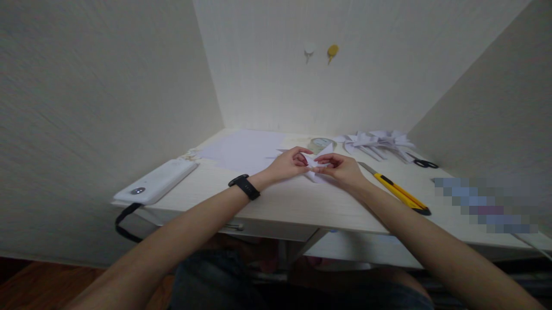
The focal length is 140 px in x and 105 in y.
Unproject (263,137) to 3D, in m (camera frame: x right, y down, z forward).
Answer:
(-0.077, -0.102, 0.583)

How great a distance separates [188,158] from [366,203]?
1.527 feet

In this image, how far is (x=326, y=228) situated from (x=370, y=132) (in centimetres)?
48.7

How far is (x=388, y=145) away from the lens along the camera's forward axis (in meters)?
0.497

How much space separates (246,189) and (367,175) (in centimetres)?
34.0

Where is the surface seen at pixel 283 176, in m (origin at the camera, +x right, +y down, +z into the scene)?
(0.004, 0.054, 0.266)

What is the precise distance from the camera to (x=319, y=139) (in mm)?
497

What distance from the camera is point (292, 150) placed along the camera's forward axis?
1.001 ft

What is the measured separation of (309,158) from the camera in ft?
1.093

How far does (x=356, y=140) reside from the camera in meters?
0.524

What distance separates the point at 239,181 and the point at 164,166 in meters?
0.209

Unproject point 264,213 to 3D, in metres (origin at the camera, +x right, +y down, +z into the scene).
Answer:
(-0.034, 0.158, 0.277)

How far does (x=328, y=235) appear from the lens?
0.499 metres

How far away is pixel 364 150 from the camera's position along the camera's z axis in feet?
1.653

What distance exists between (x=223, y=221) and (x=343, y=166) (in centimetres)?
26.0

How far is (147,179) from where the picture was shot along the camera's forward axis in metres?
0.280

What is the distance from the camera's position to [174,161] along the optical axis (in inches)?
13.33
